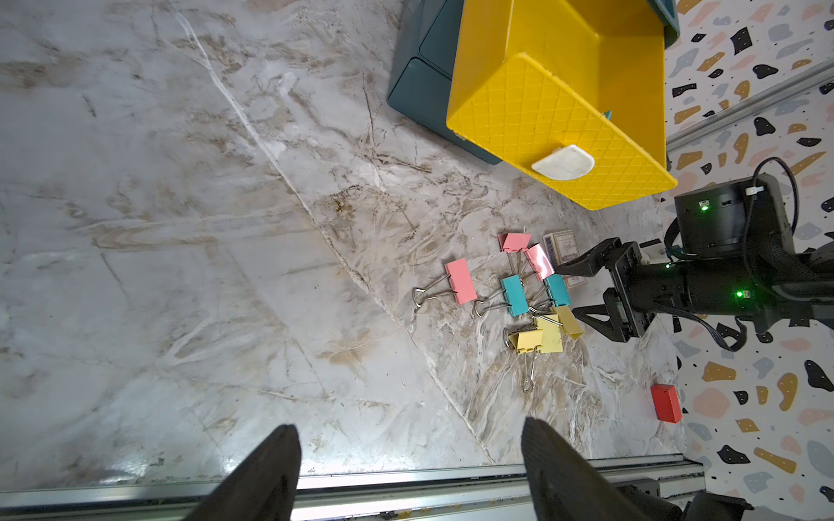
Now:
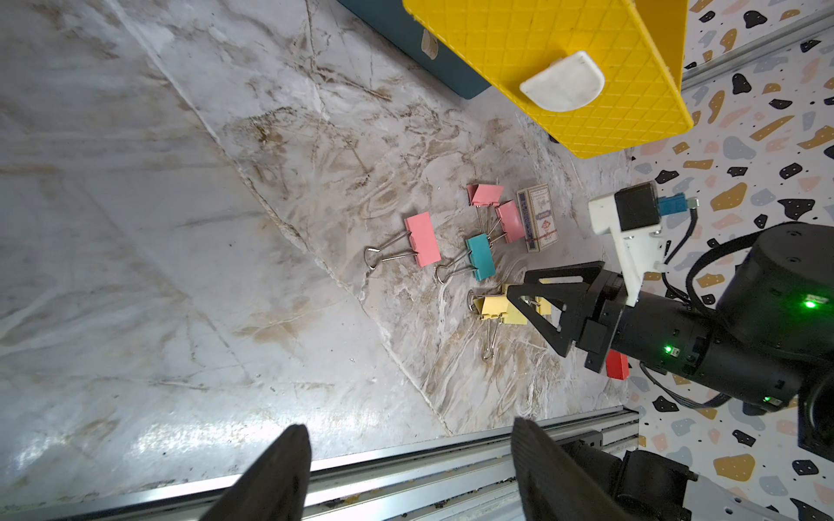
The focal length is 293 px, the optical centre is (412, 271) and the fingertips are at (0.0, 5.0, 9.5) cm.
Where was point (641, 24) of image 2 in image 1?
[613, 126]
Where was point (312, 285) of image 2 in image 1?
[372, 319]
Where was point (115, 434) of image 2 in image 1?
[234, 430]
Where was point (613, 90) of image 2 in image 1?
[605, 163]
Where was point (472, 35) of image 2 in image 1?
[494, 138]
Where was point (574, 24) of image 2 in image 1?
[565, 128]
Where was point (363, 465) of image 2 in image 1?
[414, 485]
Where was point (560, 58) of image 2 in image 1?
[558, 148]
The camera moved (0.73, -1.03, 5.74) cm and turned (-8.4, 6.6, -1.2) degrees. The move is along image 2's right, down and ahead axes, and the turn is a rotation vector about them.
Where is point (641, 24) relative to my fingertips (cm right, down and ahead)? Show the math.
In image 1: (613, 126)
Lens distortion: small
Without the rotation = (613, 126) rotated by (8.4, -6.6, 1.2) degrees = (584, 85)
Disparity in y = 85 - 24 = 61 px
Pixels from centre = 85 - 271 = -186 px
Depth = (focal length · move down - pixels from centre · move ahead) / disparity = (293 · (-1.03) - (-186) · 5.74) / 61 = (-301.79 - (-1067.64)) / 61 = 765.85 / 61 = 12.6 cm
Right of the camera ≈ 9.9 cm
Down from the camera ≈ -10.0 cm
Offset = (right, down, depth) - fingertips = (9.9, -10.0, 12.6) - (0.0, 5.0, 9.5) = (9.9, -15.0, 3.1) cm
If I closed now, would that point be between the fingertips? no
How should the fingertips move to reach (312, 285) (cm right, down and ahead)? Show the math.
In image 1: (372, 319)
Lens distortion: small
Without the rotation = (372, 319) rotated by (8.4, -6.6, 1.2) degrees = (337, 275)
Disparity in x = 337 - 312 = 25 px
Pixels from centre = 337 - 412 = -75 px
Depth = (focal length · move right - pixels from centre · move ahead) / disparity = (293 · 0.73 - (-75) · 5.74) / 25 = (213.89 - (-430.5)) / 25 = 644.39 / 25 = 25.8 cm
Right of the camera = (x - centre x) · depth / focal length = (312 - 412) · 25.8 / 293 = -8.8 cm
Down from the camera = (y - centre y) · depth / focal length = (285 - 271) · 25.8 / 293 = 1.2 cm
Offset = (right, down, depth) - fingertips = (-8.8, 1.2, 25.8) - (0.0, 5.0, 9.5) = (-8.8, -3.8, 16.3) cm
If I closed now, would that point be between the fingertips? no
